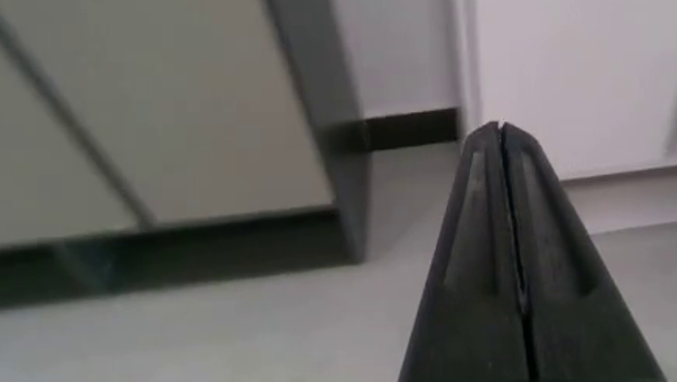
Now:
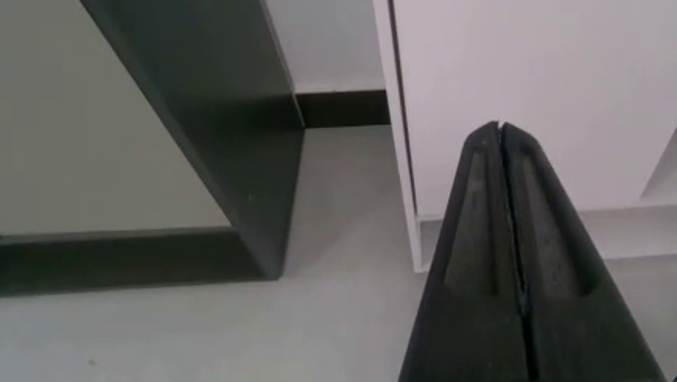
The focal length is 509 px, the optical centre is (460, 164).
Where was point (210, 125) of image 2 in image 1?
[323, 116]
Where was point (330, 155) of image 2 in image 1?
[396, 172]
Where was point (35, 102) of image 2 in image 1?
[215, 90]
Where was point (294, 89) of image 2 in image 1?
[364, 115]
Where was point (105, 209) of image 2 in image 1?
[240, 191]
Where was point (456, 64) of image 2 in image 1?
[513, 39]
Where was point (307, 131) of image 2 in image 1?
[373, 153]
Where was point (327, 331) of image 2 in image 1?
[410, 301]
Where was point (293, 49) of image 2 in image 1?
[365, 79]
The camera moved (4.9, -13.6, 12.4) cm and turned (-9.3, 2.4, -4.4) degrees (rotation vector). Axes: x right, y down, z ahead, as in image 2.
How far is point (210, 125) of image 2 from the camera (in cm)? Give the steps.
Same point in image 1: (323, 116)
Lens distortion: small
Corrected for the turn = (323, 116) rotated by (9.3, -2.4, 4.4) degrees = (303, 18)
Parallax in y = 18 - 125 = -107 px
Pixels from centre = 18 - 164 = -146 px
Depth = (focal length · move down - pixels from centre · move ahead) / parallax = (509 · (-13.6) - (-146) · 12.4) / (-107) = (-6922.4 - (-1810.4)) / (-107) = -5112 / (-107) = 47.8 cm
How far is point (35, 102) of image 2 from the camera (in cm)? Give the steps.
Same point in image 1: (215, 90)
Lens distortion: too large to triangulate
Depth by eye ≈ 37.6 cm
